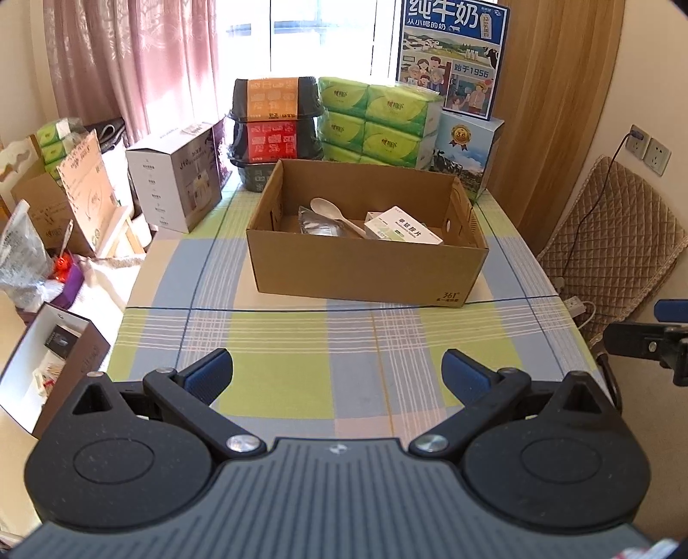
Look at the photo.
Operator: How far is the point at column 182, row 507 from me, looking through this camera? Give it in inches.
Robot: 1.5 inches
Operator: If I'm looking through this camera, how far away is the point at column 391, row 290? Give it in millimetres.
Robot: 473 millimetres
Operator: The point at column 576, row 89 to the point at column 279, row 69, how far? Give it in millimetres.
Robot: 1386 millimetres
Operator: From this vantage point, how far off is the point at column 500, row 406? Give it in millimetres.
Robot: 70 millimetres
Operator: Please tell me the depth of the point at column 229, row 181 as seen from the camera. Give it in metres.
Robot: 0.729 metres
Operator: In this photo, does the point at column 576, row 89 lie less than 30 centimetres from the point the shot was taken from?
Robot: no
